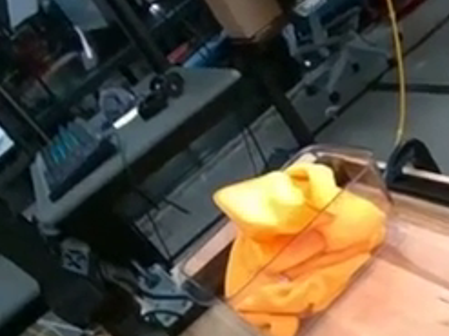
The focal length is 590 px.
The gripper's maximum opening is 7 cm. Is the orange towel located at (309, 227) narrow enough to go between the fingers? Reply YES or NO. NO
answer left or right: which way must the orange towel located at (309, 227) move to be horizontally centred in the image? Left
